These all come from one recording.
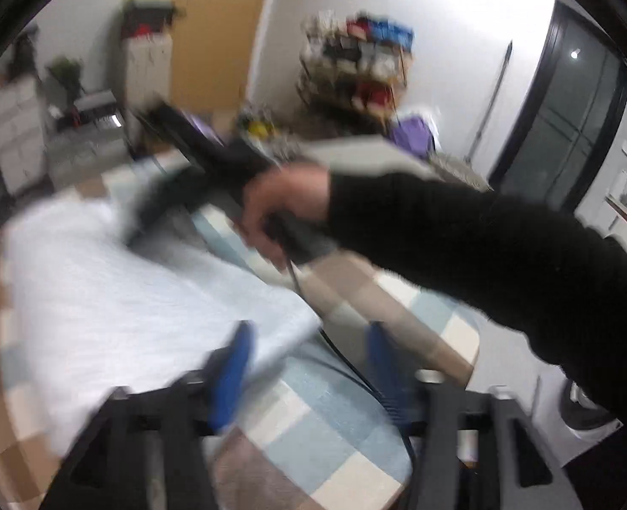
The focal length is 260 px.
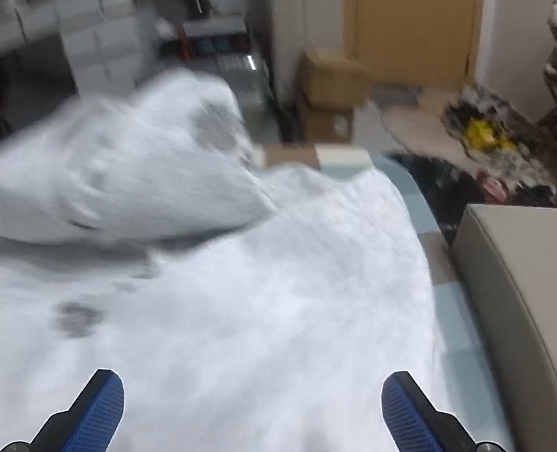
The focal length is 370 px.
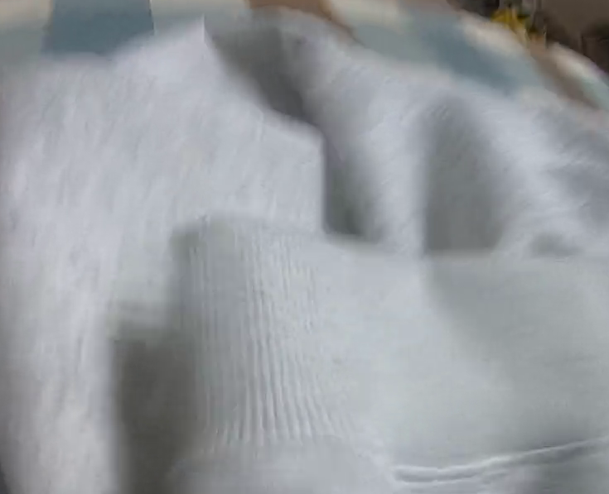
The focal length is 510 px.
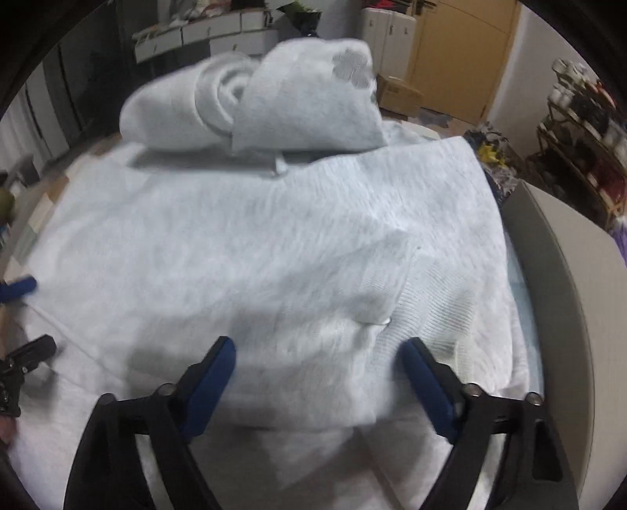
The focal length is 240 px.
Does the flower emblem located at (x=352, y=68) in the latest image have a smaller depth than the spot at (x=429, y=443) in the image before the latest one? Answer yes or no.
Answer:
No
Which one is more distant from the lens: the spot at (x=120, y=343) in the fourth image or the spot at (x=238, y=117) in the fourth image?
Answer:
spot at (x=238, y=117) in the fourth image
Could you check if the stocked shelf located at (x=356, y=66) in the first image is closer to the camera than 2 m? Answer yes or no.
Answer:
Yes
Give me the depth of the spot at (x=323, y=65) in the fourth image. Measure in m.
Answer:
0.15
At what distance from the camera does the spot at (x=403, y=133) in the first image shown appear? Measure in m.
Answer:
1.18
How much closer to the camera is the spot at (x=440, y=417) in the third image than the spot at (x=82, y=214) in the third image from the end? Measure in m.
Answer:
0.11
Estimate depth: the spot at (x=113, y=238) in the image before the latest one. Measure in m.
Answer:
0.15
